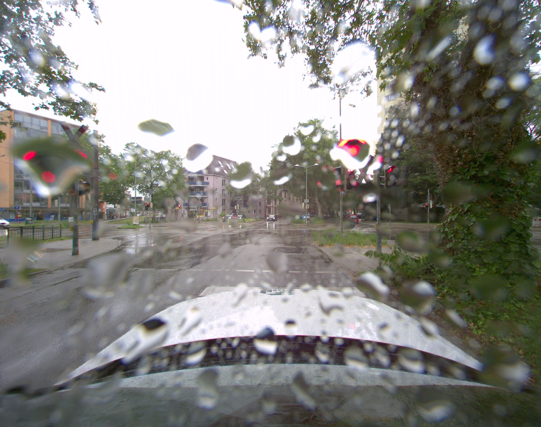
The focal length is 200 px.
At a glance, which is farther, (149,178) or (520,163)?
(149,178)

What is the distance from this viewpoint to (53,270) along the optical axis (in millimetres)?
5687

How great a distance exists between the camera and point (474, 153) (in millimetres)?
23317

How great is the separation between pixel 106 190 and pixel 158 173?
35.4 metres

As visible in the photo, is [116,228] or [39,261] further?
[116,228]

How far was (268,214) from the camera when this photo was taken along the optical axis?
246 ft

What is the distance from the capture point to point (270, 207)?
249 feet

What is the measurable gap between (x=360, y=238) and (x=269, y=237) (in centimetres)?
508

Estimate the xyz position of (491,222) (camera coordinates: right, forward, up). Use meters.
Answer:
(23.77, 22.14, -1.06)

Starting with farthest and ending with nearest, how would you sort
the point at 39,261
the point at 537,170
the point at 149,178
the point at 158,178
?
the point at 158,178, the point at 149,178, the point at 537,170, the point at 39,261

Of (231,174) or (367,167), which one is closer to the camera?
(367,167)

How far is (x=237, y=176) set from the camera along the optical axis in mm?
56086

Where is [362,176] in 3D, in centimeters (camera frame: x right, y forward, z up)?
(304, 702, 124)

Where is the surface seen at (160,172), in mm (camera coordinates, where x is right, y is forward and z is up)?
(-19376, 34501, 6684)

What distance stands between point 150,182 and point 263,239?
33239mm

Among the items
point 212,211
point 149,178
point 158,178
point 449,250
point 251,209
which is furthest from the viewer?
point 251,209

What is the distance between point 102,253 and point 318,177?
30.9 m

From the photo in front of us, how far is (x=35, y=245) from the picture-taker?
35.3 feet

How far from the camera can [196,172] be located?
5253cm

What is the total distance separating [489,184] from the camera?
23.3 metres

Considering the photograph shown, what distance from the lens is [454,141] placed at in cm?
307

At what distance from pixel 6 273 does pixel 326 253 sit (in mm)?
9017

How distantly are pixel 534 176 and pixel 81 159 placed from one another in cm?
3659
